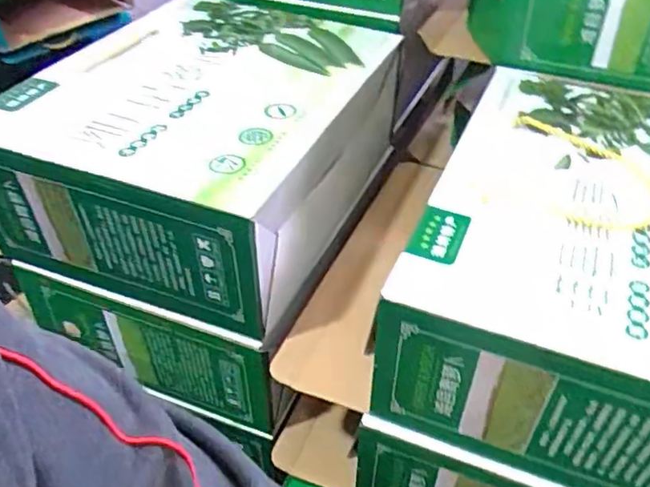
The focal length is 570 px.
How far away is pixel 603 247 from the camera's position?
1.224 ft

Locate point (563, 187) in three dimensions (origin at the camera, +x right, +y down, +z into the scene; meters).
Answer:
(0.182, -0.042, 0.423)

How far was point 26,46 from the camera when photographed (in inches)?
48.39

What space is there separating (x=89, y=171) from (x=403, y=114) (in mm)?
454

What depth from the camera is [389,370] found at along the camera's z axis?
380 millimetres

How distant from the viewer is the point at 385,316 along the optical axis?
345 mm

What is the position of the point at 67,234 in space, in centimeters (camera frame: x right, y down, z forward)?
(-21.3, -0.7, 49.2)

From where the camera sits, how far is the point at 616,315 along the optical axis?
32.7 cm

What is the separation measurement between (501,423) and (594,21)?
15.19 inches

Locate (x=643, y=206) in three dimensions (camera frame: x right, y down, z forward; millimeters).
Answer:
(235, -27, 405)

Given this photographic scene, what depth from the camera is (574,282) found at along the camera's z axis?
0.346 meters

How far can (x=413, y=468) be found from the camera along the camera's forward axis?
435 mm

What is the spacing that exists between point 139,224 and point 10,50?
989 millimetres

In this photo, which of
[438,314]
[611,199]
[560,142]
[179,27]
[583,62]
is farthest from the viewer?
[179,27]

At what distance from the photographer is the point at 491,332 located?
31.8 centimetres

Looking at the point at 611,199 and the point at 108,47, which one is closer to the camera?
the point at 611,199

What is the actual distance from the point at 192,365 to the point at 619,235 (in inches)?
14.91

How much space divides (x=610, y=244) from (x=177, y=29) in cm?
48.4

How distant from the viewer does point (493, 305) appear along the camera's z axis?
12.99 inches

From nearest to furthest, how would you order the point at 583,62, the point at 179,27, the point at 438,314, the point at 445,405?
the point at 438,314, the point at 445,405, the point at 583,62, the point at 179,27

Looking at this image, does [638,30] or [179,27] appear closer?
[638,30]

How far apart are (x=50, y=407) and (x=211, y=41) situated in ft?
1.541

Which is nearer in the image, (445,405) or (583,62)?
(445,405)
